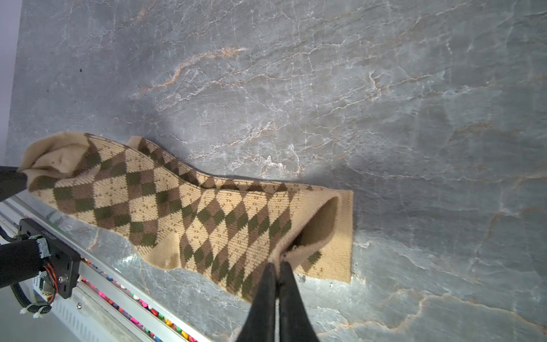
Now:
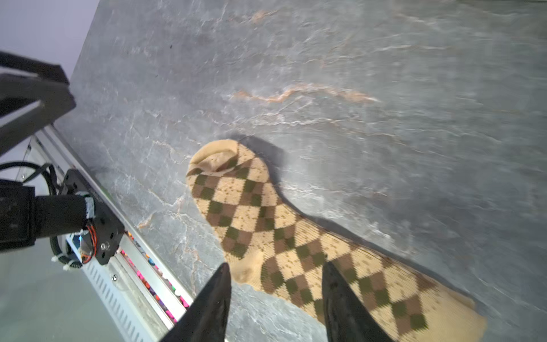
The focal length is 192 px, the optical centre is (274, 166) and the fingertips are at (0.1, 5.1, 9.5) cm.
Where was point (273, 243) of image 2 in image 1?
[182, 221]
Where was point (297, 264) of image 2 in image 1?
[202, 230]
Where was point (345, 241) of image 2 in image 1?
[236, 191]
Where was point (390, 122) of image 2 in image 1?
[259, 63]
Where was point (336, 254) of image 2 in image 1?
[232, 206]
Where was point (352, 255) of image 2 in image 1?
[244, 202]
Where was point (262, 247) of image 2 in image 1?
[173, 229]
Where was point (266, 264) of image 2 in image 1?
[181, 243]
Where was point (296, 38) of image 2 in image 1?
[174, 21]
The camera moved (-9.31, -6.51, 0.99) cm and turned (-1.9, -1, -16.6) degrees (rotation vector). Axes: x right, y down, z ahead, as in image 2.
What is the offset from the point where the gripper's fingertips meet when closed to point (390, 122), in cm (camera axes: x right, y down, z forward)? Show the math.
In image 1: (259, 63)
Lens distortion: small
Without the rotation = (259, 63) rotated by (1.9, 1, 16.6) degrees = (294, 55)
Shift in x = 294 - 390 = -96 px
Pixels from centre = 294 - 274 = 20 px
Depth = (focal length * move right - pixels from centre * move ahead) / shift = (192 * (-9.31) - 20 * 0.99) / (-96) = (-1787.52 - 19.8) / (-96) = -1807.32 / (-96) = 18.8 cm
Right of the camera ~ 11.3 cm
Down from the camera ~ -4.0 cm
From the fingertips = (right, down, depth) - fingertips = (11.3, -4.0, 18.8) - (0.1, 5.1, 9.5) = (11.2, -9.1, 9.3) cm
Is that point where the fingertips would close? no
